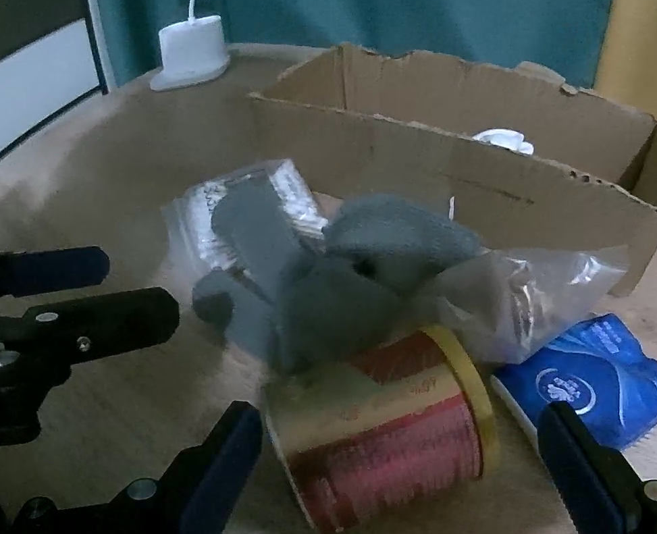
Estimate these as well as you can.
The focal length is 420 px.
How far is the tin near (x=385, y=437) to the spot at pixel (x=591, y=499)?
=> 5.5cm
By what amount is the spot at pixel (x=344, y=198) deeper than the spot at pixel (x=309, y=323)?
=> 10.3cm
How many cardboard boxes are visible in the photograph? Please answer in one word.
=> One
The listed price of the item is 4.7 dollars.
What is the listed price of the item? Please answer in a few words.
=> 4.7 dollars
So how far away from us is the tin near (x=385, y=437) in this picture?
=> 10.3cm
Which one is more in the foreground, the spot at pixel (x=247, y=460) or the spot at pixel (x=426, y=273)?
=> The spot at pixel (x=247, y=460)
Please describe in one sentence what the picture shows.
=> The picture shows a cluttered tabletop with an open cardboard box, a grey fabric item, a red and gold cylinder on its side, clear plastic packaging and a blue packet, with black gripper parts at the edges.
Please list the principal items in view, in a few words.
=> Cardboard box, grey fabric item, red and gold cylinder, blue packet, clear plastic packaging, white objects, black gripper parts
